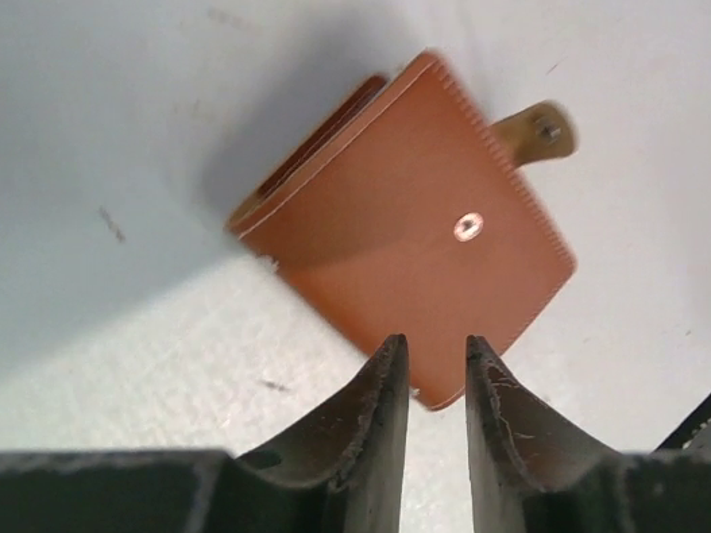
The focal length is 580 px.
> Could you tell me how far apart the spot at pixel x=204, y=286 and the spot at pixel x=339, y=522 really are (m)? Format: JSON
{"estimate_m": 0.140}
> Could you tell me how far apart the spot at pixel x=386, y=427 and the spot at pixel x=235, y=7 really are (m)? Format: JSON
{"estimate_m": 0.135}
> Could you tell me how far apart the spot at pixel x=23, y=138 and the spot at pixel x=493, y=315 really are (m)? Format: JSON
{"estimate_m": 0.149}
